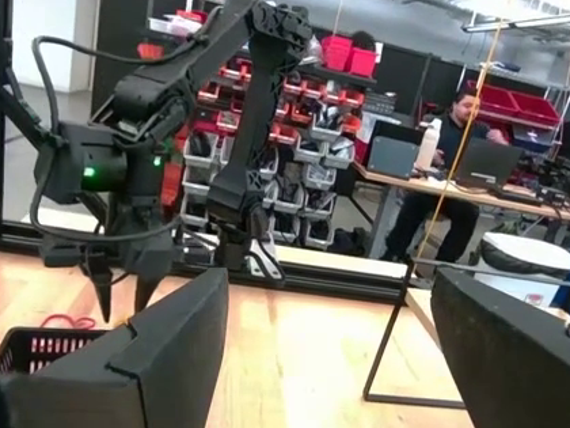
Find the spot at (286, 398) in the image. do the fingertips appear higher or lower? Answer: higher
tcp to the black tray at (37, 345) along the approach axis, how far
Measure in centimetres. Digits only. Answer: 25
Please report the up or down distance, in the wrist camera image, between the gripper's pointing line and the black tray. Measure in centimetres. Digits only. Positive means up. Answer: -21
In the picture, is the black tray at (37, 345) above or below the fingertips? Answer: below
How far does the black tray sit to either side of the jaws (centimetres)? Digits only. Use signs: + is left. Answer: 25
